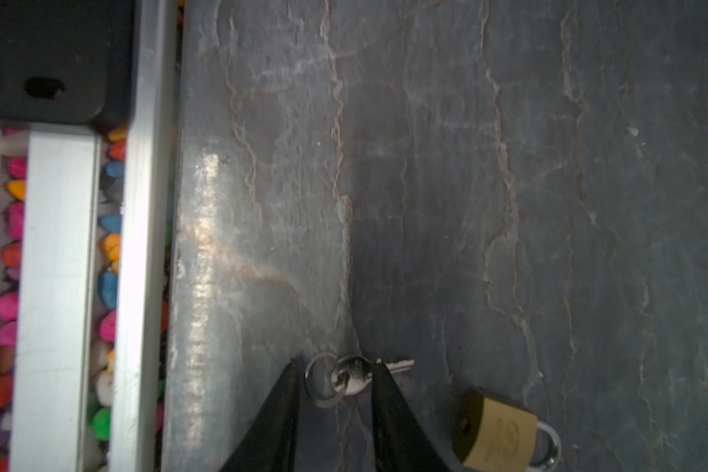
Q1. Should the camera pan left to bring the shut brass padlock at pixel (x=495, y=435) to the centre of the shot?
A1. No

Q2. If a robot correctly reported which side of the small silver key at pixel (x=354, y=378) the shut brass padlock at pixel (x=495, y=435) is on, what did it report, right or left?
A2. Right

